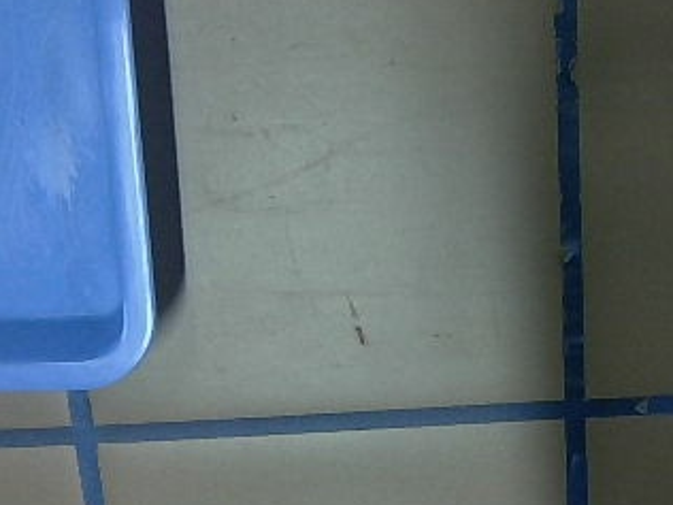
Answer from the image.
Pixel column 169, row 9 is how far from the camera?
(A) 0.28 m
(B) 0.44 m
(C) 0.17 m
Answer:
(B)
What's the camera's distance to pixel column 84, row 382?
(A) 0.12 m
(B) 0.24 m
(C) 0.06 m
(D) 0.47 m
Answer:
(D)
camera to pixel column 120, row 250 distance pls
(A) 0.90 m
(B) 0.46 m
Answer:
(B)
What distance is pixel column 331, row 13 from the camera at?
(A) 0.44 m
(B) 0.87 m
Answer:
(A)
How far away from the viewer does pixel column 226, row 122 sit?
(A) 0.46 m
(B) 0.66 m
Answer:
(A)
